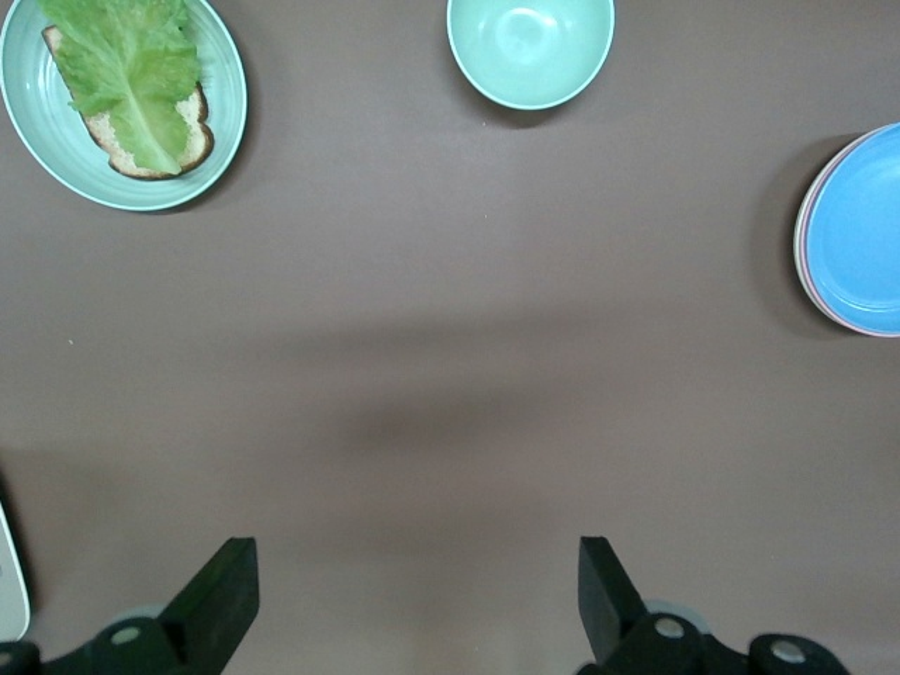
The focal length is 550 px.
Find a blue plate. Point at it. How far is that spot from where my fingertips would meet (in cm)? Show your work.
Where the fingertips would meet: at (420, 549), depth ≈ 16.4 cm
Blue plate: at (851, 242), depth ≈ 52.7 cm
Forward = object depth − fingertip depth = 52.7 − 16.4 = 36.3 cm
Right of the fingertips ≈ 39.8 cm
Down from the fingertips ≈ -16.1 cm
Straight-line distance = √(forward² + right² + down²) = √(36.3² + 39.8² + (-16.1)²) = 56.2 cm
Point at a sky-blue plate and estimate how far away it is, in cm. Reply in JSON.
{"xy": [51, 130], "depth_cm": 46.7}
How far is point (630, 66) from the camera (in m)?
0.491
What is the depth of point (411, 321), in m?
0.534
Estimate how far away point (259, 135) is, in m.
0.491
